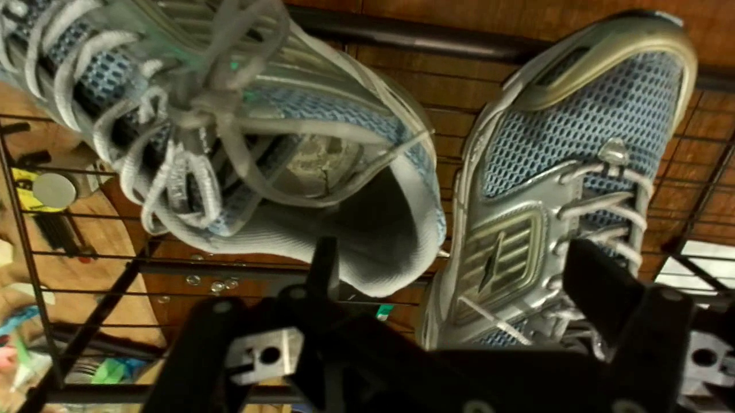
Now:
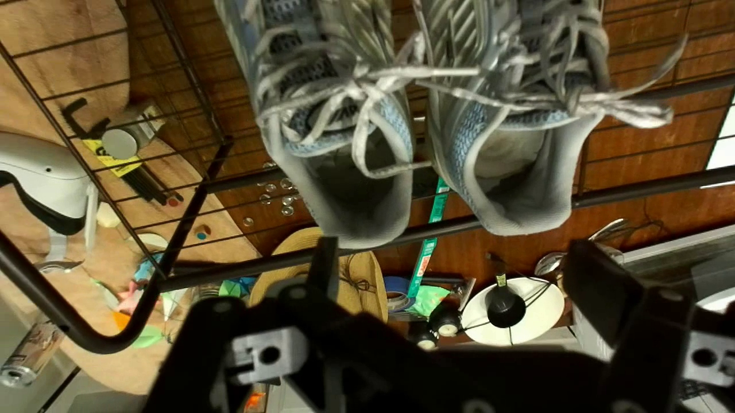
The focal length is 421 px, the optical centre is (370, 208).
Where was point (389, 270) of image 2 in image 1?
hidden
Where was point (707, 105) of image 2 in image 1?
hidden
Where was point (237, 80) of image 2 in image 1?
hidden
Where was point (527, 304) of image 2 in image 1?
out of view
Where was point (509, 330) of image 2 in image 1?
out of view
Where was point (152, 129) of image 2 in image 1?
[98, 181]
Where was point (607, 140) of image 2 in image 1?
hidden
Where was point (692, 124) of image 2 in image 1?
hidden
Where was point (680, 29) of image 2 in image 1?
hidden
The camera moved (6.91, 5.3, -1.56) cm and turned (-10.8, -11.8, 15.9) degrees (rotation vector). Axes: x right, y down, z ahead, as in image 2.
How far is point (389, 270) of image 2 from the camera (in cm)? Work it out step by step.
Same point in image 1: hidden, so can't triangulate
Depth by eye ≈ 83.4 cm
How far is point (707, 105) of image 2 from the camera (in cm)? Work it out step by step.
Same point in image 1: hidden, so can't triangulate
Depth by eye ≈ 67.4 cm
